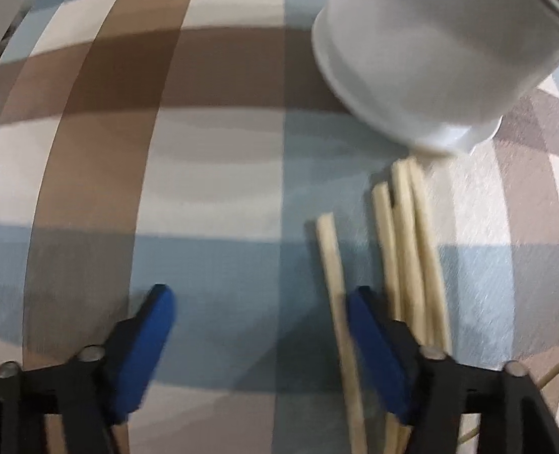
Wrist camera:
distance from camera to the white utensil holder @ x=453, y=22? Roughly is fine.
The distance from the camera to the white utensil holder @ x=453, y=22 is 6 centimetres.

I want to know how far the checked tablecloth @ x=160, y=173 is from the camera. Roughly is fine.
The checked tablecloth @ x=160, y=173 appears at a camera distance of 13 centimetres.

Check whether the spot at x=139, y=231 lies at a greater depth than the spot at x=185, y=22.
no

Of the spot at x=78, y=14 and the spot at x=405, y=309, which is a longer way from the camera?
Out of the spot at x=78, y=14 and the spot at x=405, y=309, the one further from the camera is the spot at x=78, y=14.

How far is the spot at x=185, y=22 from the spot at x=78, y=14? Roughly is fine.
A string stretched from the spot at x=185, y=22 to the spot at x=78, y=14 would measure 10 centimetres.

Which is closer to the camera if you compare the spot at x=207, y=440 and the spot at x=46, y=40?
Between the spot at x=46, y=40 and the spot at x=207, y=440, the nearer to the camera turns out to be the spot at x=207, y=440.

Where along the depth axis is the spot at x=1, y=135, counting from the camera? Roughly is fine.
From the lens, the spot at x=1, y=135 is about 13 centimetres away.

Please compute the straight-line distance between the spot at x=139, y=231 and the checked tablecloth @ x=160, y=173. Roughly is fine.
The distance of the spot at x=139, y=231 from the checked tablecloth @ x=160, y=173 is about 3 centimetres.

